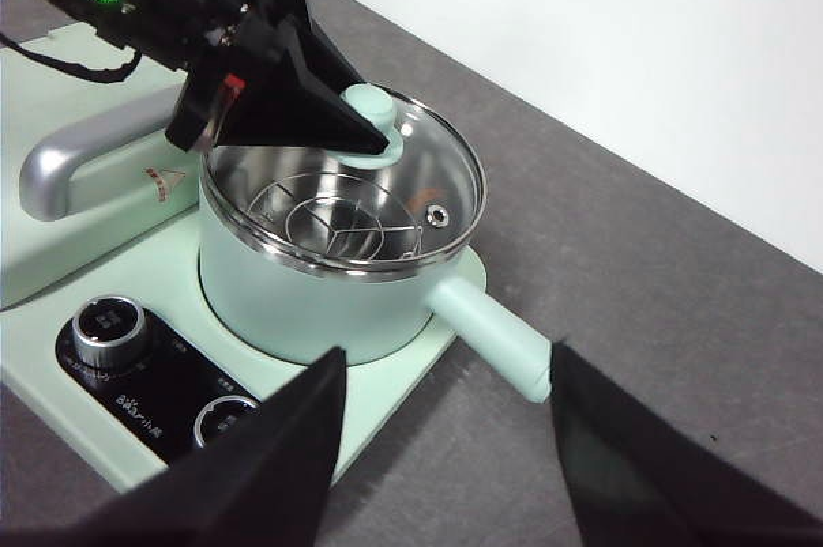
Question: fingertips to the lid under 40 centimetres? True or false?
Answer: True.

